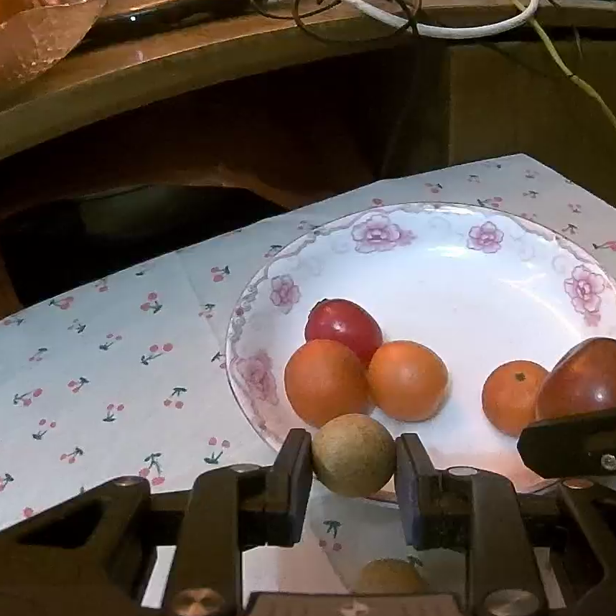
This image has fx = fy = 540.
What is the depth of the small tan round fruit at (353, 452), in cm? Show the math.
Real size ≈ 2.4 cm
Edges: (353, 414), (353, 497)
Size in the image = 497 − 414 = 83 px
Depth = focal length × real size ÷ size in the image = 540 × 2.4 ÷ 83 = 15.6 cm
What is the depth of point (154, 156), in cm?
35.0
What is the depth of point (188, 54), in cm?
25.8
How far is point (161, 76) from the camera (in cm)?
25.6
